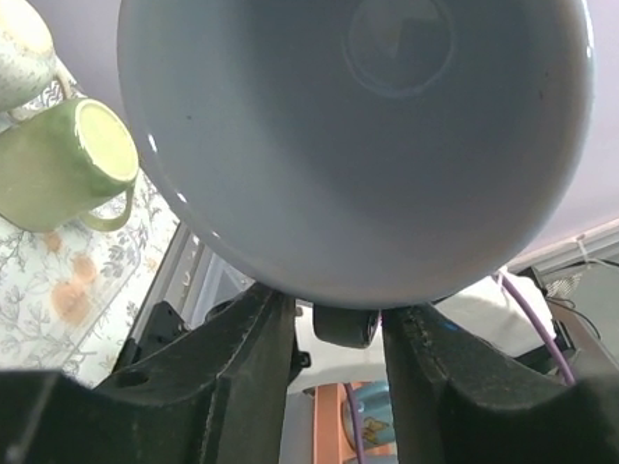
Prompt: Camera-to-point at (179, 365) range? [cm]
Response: 8.2 centimetres

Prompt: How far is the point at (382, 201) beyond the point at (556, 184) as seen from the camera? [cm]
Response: 2.8 centimetres

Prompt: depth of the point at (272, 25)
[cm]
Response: 12.0 centimetres

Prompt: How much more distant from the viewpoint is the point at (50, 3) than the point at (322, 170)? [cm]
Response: 46.3 centimetres

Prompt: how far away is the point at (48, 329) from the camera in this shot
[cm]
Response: 43.2 centimetres

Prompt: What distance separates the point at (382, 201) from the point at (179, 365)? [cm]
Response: 5.9 centimetres

